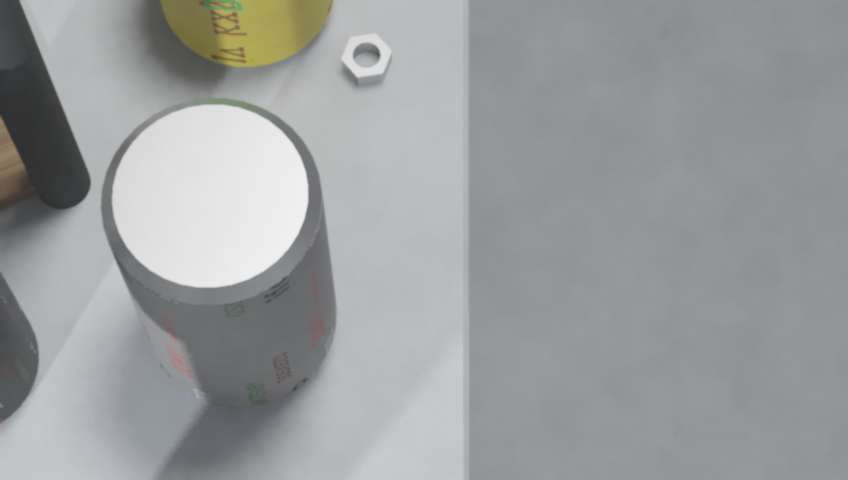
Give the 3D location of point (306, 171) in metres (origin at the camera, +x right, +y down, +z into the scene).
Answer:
(-0.035, -0.020, 0.642)

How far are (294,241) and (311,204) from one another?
0.013 meters

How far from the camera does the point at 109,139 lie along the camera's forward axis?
77.7 cm

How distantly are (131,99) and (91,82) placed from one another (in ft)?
0.054

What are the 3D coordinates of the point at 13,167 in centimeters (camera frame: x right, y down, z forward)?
(-14.5, -2.6, 76.3)

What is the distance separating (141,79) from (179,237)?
0.164m

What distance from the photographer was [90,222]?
76.6 cm

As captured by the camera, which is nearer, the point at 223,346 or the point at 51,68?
the point at 223,346

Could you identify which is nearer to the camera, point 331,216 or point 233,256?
point 233,256

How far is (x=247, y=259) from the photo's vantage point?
24.88 inches

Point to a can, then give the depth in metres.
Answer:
[224,249], 0.633 metres

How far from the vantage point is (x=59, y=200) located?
2.491 ft

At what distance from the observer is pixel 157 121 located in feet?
2.122

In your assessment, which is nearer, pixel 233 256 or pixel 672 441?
pixel 233 256

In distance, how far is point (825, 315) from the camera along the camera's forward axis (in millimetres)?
1726

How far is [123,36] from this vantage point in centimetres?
79.0

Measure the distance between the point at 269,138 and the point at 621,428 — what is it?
3.556 feet

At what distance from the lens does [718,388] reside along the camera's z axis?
170.5cm
